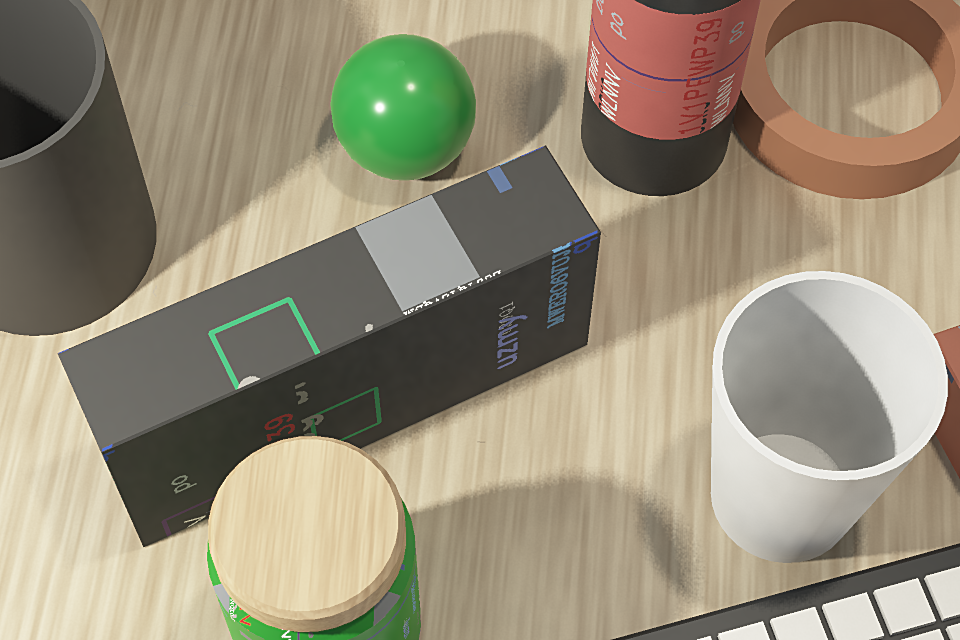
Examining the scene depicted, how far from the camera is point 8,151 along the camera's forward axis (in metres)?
0.709

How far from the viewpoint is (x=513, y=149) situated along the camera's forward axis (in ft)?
2.367

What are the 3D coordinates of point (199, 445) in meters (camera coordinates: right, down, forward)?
(-0.093, 0.042, 0.594)

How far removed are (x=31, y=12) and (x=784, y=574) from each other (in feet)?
1.099

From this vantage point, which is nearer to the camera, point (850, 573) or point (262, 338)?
point (262, 338)

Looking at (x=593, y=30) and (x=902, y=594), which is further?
(x=593, y=30)

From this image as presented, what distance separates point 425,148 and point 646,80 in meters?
0.089

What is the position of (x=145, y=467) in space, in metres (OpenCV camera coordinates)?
(-0.110, 0.049, 0.588)

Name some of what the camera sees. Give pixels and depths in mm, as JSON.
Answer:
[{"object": "ball", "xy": [403, 107], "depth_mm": 668}, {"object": "jar", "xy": [313, 546], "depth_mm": 536}]

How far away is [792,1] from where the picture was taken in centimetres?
72.8

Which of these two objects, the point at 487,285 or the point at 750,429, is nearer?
the point at 487,285

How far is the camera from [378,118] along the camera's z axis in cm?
67.0

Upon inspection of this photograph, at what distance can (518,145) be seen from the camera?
722 millimetres

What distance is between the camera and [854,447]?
634mm

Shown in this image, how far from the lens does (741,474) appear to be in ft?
1.897

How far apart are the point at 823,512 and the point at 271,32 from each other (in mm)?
320

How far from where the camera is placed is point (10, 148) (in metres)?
0.708

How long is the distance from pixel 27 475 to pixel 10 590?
44mm
